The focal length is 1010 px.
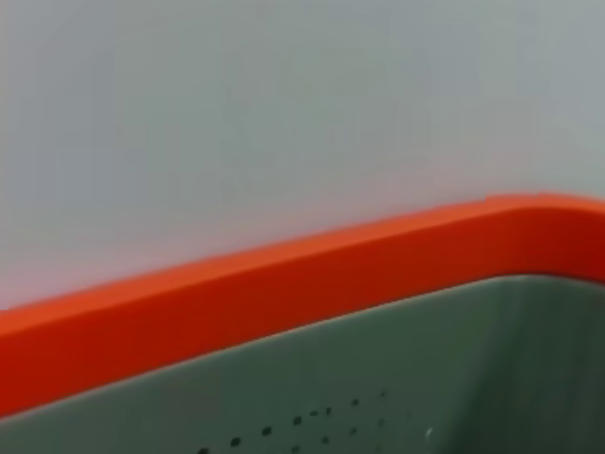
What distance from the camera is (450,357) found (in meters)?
0.307

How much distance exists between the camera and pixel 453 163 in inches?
11.94

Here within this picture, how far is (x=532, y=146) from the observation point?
1.061ft

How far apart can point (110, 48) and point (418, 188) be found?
11.0cm

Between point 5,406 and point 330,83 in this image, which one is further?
point 330,83

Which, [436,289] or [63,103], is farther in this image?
[436,289]

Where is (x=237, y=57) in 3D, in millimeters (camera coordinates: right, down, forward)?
(-15, -40, 243)

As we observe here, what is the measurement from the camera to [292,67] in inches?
9.99

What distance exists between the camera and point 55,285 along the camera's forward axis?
23.5 centimetres

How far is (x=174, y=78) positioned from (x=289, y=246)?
2.23 inches

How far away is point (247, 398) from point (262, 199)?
5.3cm

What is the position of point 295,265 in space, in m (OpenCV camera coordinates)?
(-0.002, 0.010, 0.261)

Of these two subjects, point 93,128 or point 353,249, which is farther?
point 353,249

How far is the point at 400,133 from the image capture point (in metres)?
0.285

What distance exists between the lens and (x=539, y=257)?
0.997 feet

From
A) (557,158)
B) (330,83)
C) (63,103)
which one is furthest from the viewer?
(557,158)

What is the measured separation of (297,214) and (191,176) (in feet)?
0.122

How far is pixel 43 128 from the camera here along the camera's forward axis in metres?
0.220

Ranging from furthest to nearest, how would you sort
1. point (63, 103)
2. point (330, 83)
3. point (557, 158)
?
point (557, 158)
point (330, 83)
point (63, 103)

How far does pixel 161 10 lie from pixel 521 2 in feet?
0.385

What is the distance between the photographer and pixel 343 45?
0.856 ft

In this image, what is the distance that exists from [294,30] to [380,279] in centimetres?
7.3

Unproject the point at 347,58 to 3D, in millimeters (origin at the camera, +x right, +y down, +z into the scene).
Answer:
(12, -43, 263)
